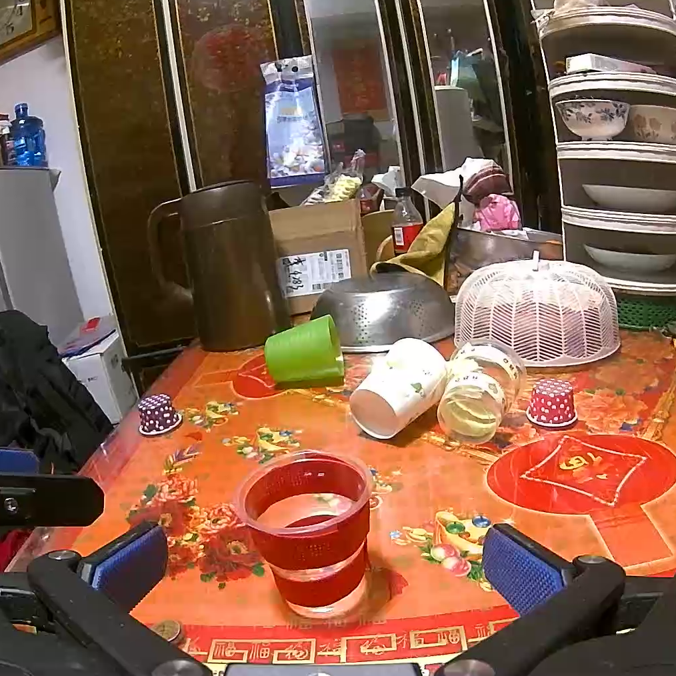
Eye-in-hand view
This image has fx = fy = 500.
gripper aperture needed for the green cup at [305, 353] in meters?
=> ~0.091 metres
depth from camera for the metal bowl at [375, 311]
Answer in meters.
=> ~0.685 metres
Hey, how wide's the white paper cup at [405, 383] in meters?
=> ~0.064 metres
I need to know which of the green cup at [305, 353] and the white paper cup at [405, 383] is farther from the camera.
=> the green cup
